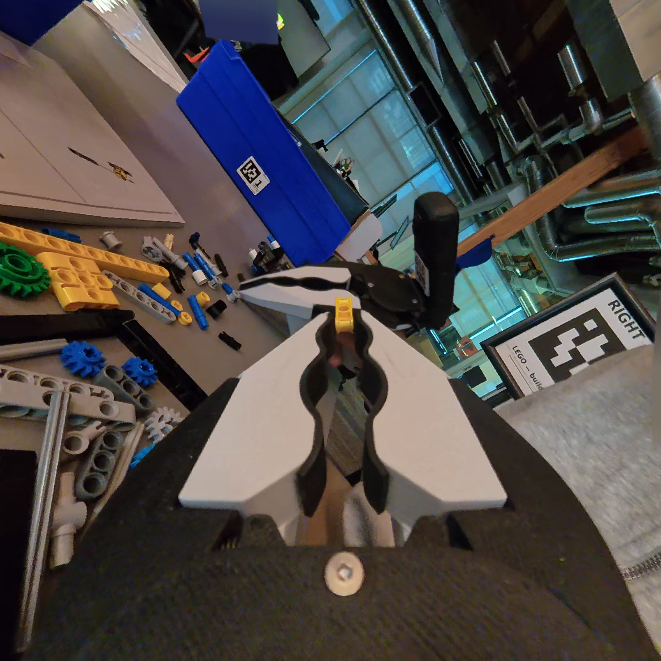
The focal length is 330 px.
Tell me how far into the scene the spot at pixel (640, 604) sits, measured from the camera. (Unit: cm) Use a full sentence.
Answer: The estimated depth of the spot at pixel (640, 604) from the camera is 15.8 cm.
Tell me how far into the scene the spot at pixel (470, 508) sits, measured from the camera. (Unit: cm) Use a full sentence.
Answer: The estimated depth of the spot at pixel (470, 508) from the camera is 6.0 cm.
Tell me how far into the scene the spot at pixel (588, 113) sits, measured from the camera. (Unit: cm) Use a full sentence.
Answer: The estimated depth of the spot at pixel (588, 113) from the camera is 238.9 cm.
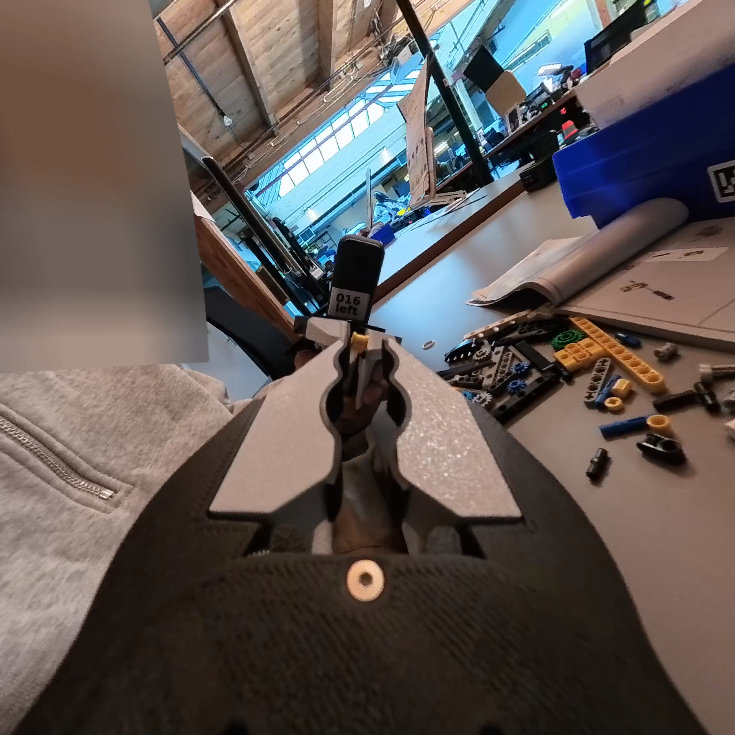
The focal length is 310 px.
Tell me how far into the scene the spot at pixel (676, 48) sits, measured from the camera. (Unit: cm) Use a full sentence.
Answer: The estimated depth of the spot at pixel (676, 48) from the camera is 19.1 cm.
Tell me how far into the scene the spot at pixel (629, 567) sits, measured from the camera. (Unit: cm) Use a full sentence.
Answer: The estimated depth of the spot at pixel (629, 567) from the camera is 11.6 cm.
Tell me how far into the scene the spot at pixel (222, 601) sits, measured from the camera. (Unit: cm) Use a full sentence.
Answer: The estimated depth of the spot at pixel (222, 601) from the camera is 4.7 cm.
